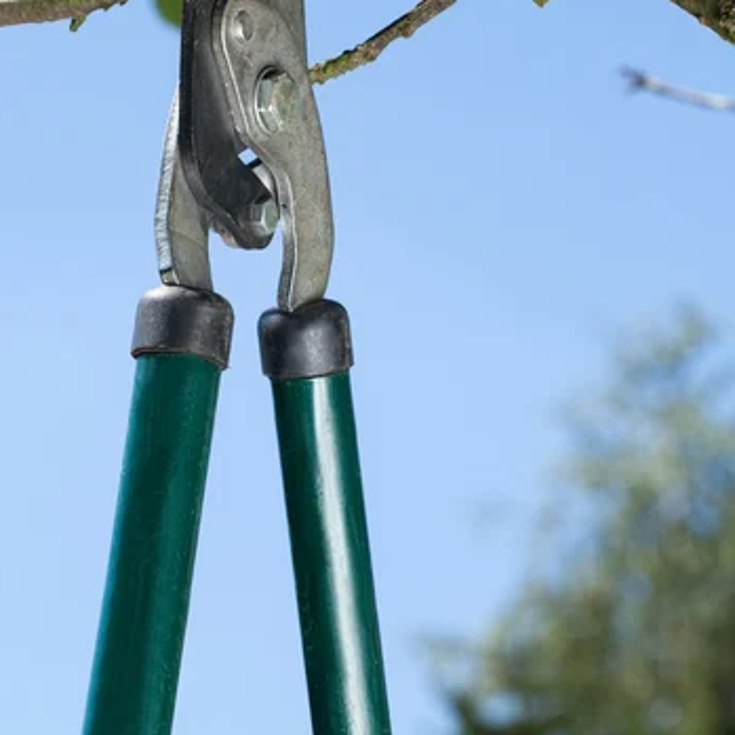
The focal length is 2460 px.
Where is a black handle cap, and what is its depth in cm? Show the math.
Pixel: (184, 325)
Opposite edges: (135, 316), (230, 331)
Size in pixels = sqrt((230 - 135)**2 + (331 - 316)**2) = 96 px
Real size ~ 3.4 cm
Depth = focal length * real size / size in pixels = 2460 * 3.4 / 96 = 87.1 cm
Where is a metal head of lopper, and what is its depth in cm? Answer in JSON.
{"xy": [245, 66], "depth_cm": 91.5}
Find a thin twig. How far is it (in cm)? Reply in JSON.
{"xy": [390, 32], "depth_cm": 92.9}
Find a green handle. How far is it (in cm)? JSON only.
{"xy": [148, 569], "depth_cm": 85.3}
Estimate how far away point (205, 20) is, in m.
0.892
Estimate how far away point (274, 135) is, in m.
0.932
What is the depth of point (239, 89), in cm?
91.4
